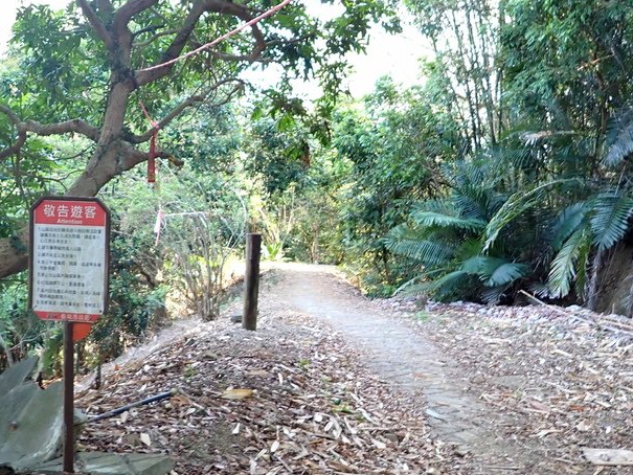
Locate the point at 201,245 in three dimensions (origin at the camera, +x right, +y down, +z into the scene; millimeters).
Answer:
(-1725, 117, 11236)

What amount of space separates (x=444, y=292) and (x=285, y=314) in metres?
3.51

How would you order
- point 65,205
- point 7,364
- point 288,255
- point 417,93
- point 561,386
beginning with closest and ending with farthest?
point 65,205
point 561,386
point 7,364
point 417,93
point 288,255

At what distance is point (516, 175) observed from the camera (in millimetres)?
12720

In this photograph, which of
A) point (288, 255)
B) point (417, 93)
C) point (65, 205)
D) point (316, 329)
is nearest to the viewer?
point (65, 205)

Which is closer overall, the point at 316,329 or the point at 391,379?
the point at 391,379

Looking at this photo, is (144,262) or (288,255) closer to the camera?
(144,262)

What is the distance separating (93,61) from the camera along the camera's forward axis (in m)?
7.30

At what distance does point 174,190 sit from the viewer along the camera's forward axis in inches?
467

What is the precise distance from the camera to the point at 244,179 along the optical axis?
15.6m

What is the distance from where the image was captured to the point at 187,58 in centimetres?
753

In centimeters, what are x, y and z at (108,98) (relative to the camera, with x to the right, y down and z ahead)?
(-168, -113, 608)

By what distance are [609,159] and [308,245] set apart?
61.3ft

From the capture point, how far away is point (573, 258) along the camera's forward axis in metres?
10.1

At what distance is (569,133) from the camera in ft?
34.3

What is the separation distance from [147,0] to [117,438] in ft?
11.0

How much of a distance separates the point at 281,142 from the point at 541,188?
464 cm

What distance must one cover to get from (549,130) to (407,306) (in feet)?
12.7

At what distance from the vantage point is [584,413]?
5686 millimetres

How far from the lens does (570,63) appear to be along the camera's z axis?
31.4 feet

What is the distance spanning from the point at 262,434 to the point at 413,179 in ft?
37.6

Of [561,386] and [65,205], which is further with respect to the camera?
[561,386]

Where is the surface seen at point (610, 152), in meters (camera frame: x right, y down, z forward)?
(3.87, -1.12, 9.43)
